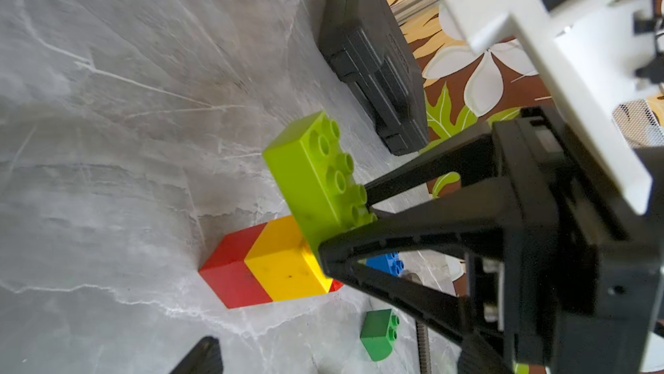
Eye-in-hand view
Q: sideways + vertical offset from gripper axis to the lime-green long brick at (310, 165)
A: 0.011 m left / 0.029 m up
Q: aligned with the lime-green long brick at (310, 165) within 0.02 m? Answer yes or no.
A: no
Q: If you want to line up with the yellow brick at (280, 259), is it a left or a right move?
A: left
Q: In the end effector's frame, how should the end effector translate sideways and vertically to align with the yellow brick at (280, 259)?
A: 0.031 m left / 0.031 m down
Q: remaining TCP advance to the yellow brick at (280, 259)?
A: approx. 0.073 m
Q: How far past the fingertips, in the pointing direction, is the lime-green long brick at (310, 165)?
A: approx. 0.055 m
